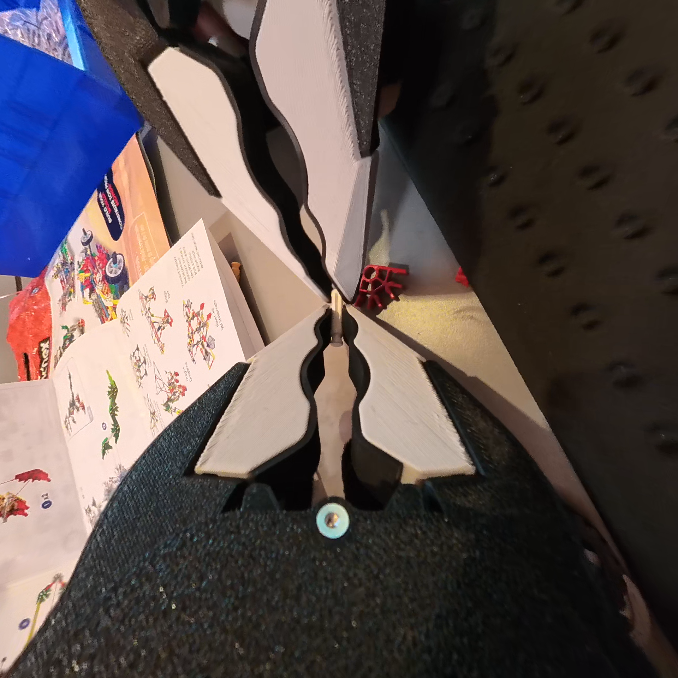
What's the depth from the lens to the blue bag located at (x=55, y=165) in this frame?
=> 0.266 m
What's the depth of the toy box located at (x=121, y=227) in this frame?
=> 0.262 m
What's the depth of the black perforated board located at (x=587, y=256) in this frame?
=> 0.100 m
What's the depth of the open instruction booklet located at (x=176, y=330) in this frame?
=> 0.201 m
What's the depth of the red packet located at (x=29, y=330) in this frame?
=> 0.362 m
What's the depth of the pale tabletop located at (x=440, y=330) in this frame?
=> 0.140 m
